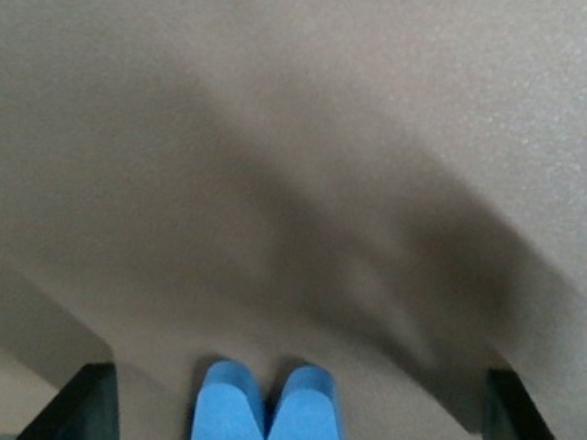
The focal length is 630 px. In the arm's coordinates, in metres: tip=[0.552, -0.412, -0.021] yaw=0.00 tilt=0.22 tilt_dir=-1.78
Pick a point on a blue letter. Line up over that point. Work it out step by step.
Blue letter: pixel (230, 429)
Spot straight below the gripper: (302, 399)
Error right in the picture ~ -0.014 m
Error up in the picture ~ 0.008 m (measured parallel to the ground, though from here the point appears below the landing spot)
Picture right, in the arm's axes = (cos(yaw), sin(yaw)) = (cos(0.00), sin(0.00)) = (1.000, 0.000)
Picture up, in the arm's axes = (-sin(yaw), cos(yaw)) = (0.000, 1.000)
Move = error right * picture right + error up * picture up = -0.014 * (1.000, 0.000) + 0.008 * (0.000, 1.000) = (-0.014, 0.008) m
Goal = tip + move = (0.552, -0.412) + (-0.014, 0.008) = (0.538, -0.404) m
Distance to move = sqrt((-0.014)**2 + 0.008**2) = 0.016 m
Already lined up (within 0.02 m)? 0.016 < 0.02, so yes
